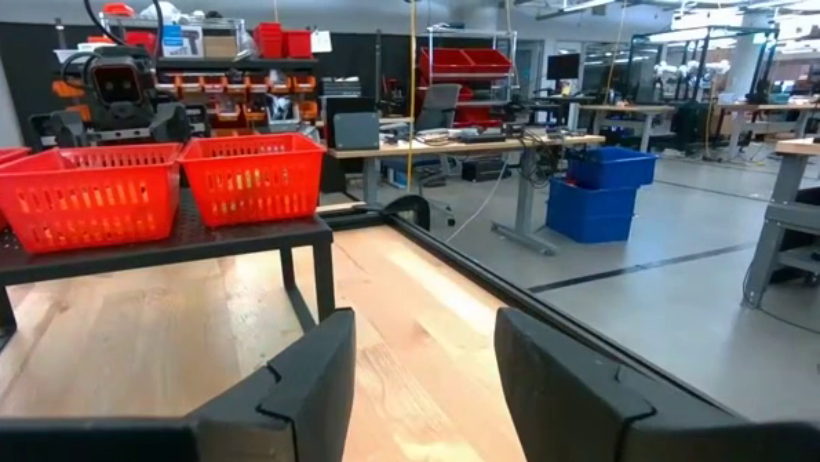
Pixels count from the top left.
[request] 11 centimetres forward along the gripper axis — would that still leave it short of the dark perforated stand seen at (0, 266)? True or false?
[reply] True.
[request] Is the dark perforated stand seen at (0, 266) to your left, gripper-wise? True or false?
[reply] True.
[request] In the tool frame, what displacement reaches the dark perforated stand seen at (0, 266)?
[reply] Left: 25.7 centimetres / down: 5.3 centimetres / forward: 16.4 centimetres.
